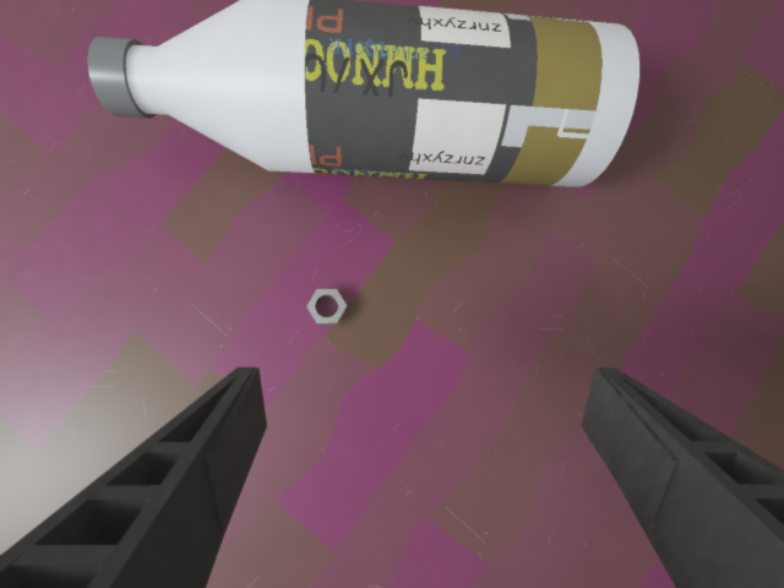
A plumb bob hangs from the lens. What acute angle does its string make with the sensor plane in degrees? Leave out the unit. 79
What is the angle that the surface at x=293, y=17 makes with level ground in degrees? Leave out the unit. 8
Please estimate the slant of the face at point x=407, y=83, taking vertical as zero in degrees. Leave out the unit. 61
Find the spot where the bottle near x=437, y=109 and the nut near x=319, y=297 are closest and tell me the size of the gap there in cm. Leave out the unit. 5.3
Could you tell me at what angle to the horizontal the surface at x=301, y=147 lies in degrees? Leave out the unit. 73
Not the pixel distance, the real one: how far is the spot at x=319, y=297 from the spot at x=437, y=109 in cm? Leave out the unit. 9.5
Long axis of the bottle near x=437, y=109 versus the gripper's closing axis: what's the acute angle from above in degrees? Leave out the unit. 1
